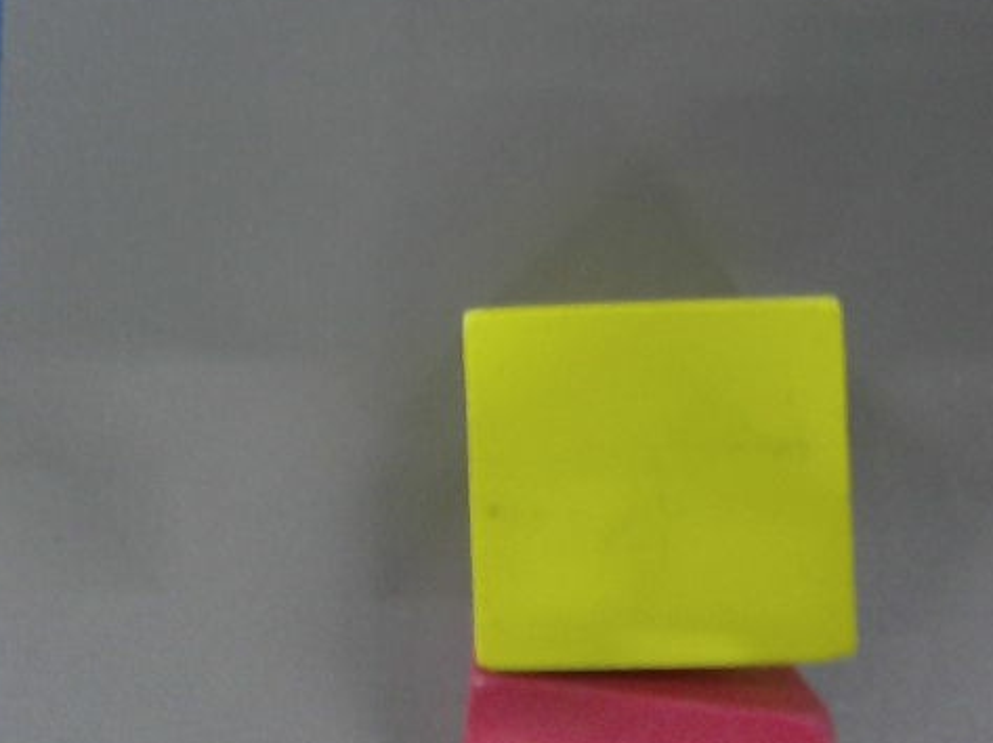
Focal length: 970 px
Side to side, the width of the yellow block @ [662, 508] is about 0.05 m.
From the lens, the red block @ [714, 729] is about 0.13 m away.
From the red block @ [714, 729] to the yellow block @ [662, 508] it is 0.03 m.
